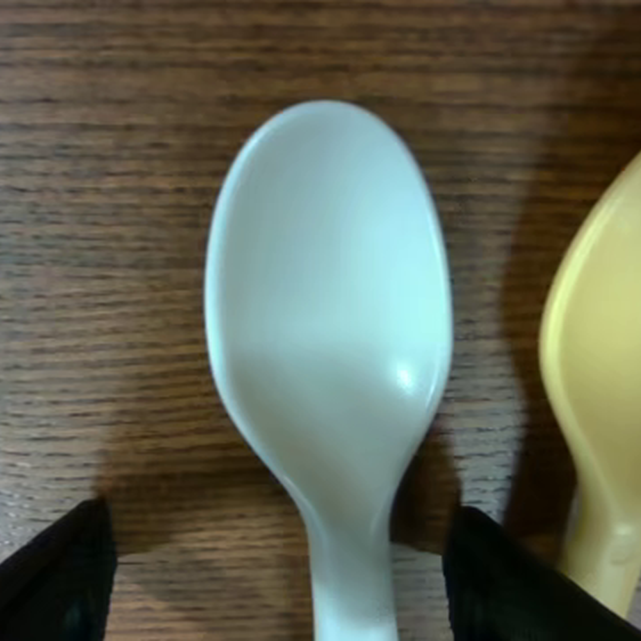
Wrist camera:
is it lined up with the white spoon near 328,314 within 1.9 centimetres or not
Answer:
no
